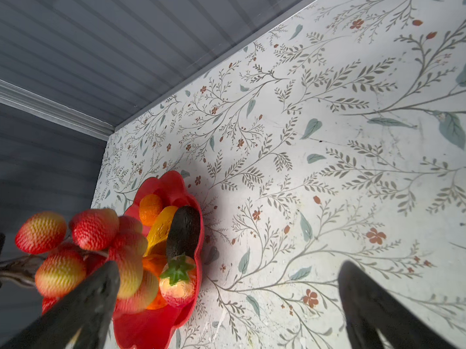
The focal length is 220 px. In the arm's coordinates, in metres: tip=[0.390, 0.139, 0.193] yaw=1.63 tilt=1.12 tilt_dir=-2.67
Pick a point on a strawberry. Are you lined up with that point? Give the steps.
Strawberry: at (176, 283)
Going straight down, the gripper lands at: (344, 273)
Gap right in the image ≈ -0.178 m
Gap up in the image ≈ -0.007 m
Image right, in the arm's axes = (cos(yaw), sin(yaw)) = (cos(1.63), sin(1.63)) = (-0.059, 0.998)
Image up, in the arm's axes = (-sin(yaw), cos(yaw)) = (-0.998, -0.059)
Move = gap right × image right + gap up × image up = -0.178 × (-0.059, 0.998) + (-0.007) × (-0.998, -0.059) = (0.017, -0.177) m
Target = tip + move = (0.390, 0.139) + (0.017, -0.177) = (0.407, -0.038) m
Distance to move = √(0.017² + (-0.177)²) = 0.178 m
Lined up (within 0.02 m)? 0.178 ≥ 0.02, so no
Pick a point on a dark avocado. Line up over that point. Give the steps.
Dark avocado: at (183, 230)
Going straight down, the gripper lands at: (344, 273)
Gap right in the image ≈ -0.198 m
Gap up in the image ≈ 0.055 m
Image right, in the arm's axes = (cos(yaw), sin(yaw)) = (cos(1.63), sin(1.63)) = (-0.059, 0.998)
Image up, in the arm's axes = (-sin(yaw), cos(yaw)) = (-0.998, -0.059)
Move = gap right × image right + gap up × image up = -0.198 × (-0.059, 0.998) + 0.055 × (-0.998, -0.059) = (-0.043, -0.201) m
Target = tip + move = (0.390, 0.139) + (-0.043, -0.201) = (0.347, -0.062) m
Distance to move = √((-0.043)² + (-0.201)²) = 0.206 m
Lined up to begin with (within 0.02 m)? 0.206 ≥ 0.02, so no
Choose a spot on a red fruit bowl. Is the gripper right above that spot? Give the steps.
Red fruit bowl: at (161, 324)
Going straight down, the gripper lands at: (344, 273)
Gap right in the image ≈ -0.258 m
Gap up in the image ≈ -0.057 m
Image right, in the arm's axes = (cos(yaw), sin(yaw)) = (cos(1.63), sin(1.63)) = (-0.059, 0.998)
Image up, in the arm's axes = (-sin(yaw), cos(yaw)) = (-0.998, -0.059)
Move = gap right × image right + gap up × image up = -0.258 × (-0.059, 0.998) + (-0.057) × (-0.998, -0.059) = (0.072, -0.254) m
Target = tip + move = (0.390, 0.139) + (0.072, -0.254) = (0.462, -0.115) m
Distance to move = √(0.072² + (-0.254)²) = 0.264 m
Lined up (within 0.02 m)? 0.264 ≥ 0.02, so no
